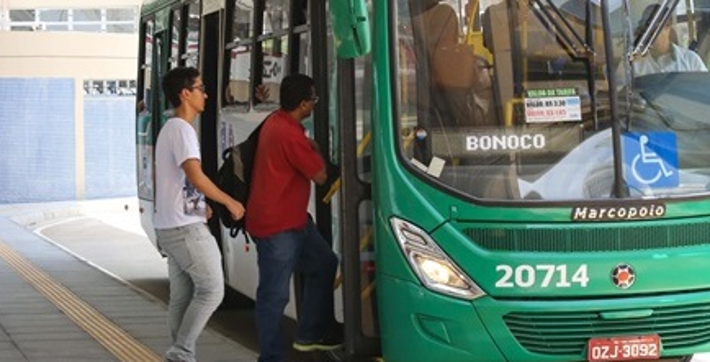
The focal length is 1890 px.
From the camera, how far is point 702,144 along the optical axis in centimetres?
987

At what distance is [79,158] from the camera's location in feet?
121

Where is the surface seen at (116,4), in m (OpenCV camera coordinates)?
(-5.73, -4.25, 45.72)

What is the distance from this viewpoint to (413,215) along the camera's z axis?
31.9 ft

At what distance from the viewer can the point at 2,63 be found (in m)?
36.2

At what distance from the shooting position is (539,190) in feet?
31.8

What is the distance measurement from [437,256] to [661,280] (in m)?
1.16

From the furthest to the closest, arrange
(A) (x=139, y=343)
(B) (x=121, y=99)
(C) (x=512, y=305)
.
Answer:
1. (B) (x=121, y=99)
2. (A) (x=139, y=343)
3. (C) (x=512, y=305)

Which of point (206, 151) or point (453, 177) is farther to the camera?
point (206, 151)

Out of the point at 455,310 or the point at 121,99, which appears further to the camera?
the point at 121,99

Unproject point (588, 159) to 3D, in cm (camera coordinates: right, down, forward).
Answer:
(120, -11, 974)

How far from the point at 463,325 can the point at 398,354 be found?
41 centimetres

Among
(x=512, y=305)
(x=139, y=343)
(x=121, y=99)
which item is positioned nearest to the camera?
(x=512, y=305)

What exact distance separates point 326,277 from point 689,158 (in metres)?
2.19

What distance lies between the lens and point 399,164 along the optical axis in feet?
32.0

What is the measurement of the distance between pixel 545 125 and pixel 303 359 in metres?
3.91

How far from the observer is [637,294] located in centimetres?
969

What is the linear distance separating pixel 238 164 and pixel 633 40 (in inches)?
92.5

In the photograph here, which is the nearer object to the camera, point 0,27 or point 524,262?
point 524,262

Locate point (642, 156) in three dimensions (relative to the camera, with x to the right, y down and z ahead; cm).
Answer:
(149, -13, 977)

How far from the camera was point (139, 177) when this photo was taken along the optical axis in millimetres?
19063

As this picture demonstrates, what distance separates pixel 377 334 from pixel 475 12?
1792mm

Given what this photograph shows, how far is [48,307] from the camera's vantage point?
15446 mm
